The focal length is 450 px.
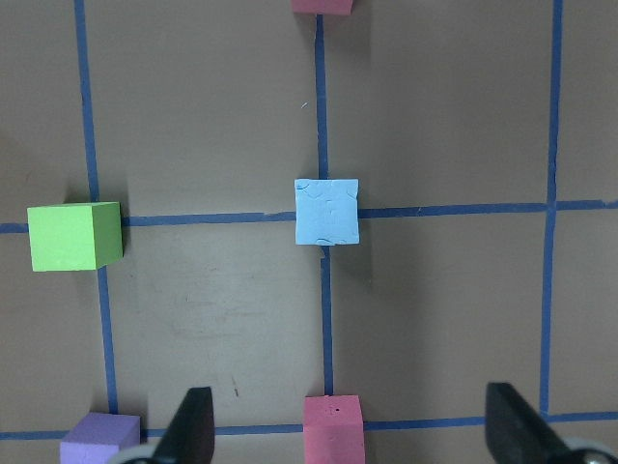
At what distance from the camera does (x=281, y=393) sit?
493mm

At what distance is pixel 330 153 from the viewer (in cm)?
46.3

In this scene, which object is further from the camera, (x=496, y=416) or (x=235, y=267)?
(x=235, y=267)

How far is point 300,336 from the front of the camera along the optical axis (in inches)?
19.14

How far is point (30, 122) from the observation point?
1.497 feet

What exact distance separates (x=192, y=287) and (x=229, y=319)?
0.05 metres

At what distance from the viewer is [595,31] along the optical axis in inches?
17.80

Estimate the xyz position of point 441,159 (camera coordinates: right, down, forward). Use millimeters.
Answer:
(134, -74, 466)

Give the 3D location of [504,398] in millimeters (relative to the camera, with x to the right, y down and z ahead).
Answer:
(57, 50, 133)

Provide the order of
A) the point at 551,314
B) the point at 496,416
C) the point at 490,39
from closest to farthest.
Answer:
the point at 496,416 < the point at 490,39 < the point at 551,314

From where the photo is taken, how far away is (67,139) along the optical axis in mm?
459

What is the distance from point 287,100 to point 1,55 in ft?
0.96

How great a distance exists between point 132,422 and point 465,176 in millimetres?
439

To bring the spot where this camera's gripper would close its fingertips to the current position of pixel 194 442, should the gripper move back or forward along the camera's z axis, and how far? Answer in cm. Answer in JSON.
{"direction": "back", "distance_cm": 3.7}

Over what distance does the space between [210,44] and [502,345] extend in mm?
444

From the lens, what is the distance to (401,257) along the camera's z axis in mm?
477

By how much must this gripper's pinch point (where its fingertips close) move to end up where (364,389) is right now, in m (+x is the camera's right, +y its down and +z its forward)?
(0.045, 0.116, 0.333)

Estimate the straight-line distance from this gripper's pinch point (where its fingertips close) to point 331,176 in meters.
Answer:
0.33

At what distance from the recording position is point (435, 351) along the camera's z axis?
49.0 cm

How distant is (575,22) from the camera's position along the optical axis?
0.45 meters

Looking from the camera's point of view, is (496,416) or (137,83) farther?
(137,83)

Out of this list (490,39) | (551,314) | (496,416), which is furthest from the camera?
(551,314)

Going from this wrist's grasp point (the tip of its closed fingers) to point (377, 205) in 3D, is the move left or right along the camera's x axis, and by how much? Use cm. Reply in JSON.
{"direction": "right", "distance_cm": 5.5}

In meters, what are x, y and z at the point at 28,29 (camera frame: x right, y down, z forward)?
(-0.286, -0.203, 0.446)

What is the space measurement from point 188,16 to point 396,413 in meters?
0.47

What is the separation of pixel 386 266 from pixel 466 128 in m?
0.17
